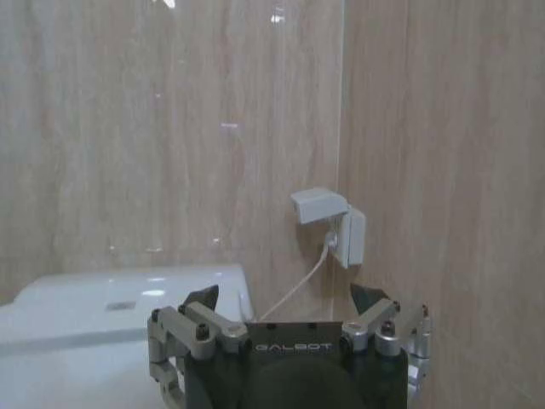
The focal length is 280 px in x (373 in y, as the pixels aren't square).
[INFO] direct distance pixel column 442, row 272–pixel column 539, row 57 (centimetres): 23.2
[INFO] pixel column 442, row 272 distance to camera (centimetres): 41.3
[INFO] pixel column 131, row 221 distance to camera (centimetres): 64.8
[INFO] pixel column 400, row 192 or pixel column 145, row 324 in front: pixel column 145, row 324
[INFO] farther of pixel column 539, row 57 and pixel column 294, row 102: pixel column 294, row 102
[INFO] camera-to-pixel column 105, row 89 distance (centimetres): 61.6
